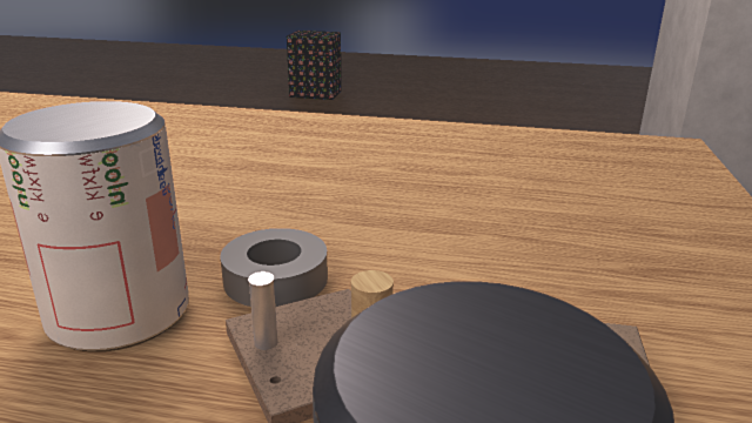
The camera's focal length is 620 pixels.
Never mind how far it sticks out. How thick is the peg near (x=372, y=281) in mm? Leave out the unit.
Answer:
19
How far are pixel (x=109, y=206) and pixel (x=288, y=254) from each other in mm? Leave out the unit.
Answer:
128
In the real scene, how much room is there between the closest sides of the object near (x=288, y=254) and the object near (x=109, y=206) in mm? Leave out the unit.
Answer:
20
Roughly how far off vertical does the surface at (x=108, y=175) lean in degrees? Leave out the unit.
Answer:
0
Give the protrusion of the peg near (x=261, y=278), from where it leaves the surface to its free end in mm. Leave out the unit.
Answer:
37
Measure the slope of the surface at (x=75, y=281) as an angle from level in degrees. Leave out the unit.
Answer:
90
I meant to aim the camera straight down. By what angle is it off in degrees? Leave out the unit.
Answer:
65
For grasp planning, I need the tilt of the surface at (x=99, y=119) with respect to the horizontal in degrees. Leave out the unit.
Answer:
0
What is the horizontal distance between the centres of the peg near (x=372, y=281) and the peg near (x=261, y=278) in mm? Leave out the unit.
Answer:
53
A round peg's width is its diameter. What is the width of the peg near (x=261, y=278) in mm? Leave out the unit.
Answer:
11
